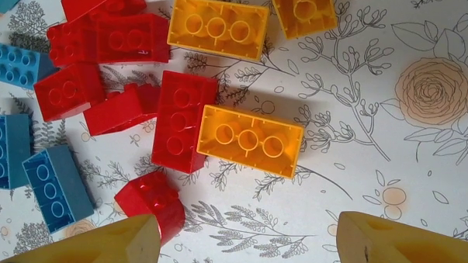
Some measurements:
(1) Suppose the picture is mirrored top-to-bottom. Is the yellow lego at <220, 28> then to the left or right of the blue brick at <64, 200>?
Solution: right
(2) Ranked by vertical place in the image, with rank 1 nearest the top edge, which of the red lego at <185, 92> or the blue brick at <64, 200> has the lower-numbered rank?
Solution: the red lego
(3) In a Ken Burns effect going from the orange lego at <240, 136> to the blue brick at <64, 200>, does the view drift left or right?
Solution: left
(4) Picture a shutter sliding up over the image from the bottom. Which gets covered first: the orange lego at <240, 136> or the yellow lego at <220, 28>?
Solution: the orange lego
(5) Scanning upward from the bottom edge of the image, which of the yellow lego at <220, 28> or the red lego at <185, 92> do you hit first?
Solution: the red lego
